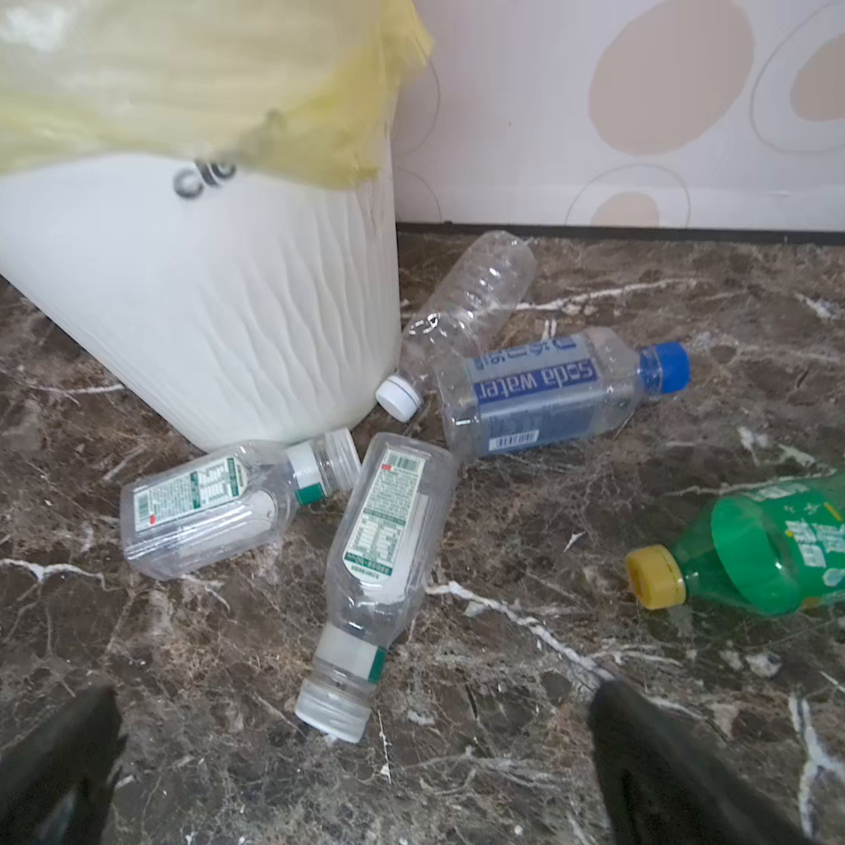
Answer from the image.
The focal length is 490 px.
If this photo were flipped vertically, which side of the green-and-white label at (x=383, y=545) would the green yellow-capped bottle at (x=822, y=545) appear on, right or left?
Answer:
Right.
In a horizontally mirrored copy of this shot, the green yellow-capped bottle at (x=822, y=545) sits on which side of the green-and-white label at (x=383, y=545), right or left?
Answer:
Left.
If this photo were cut into a left photo and a right photo, which one, right or left, would the matching flat bottle at (x=201, y=505) mostly be missing from?
Answer:
Right.
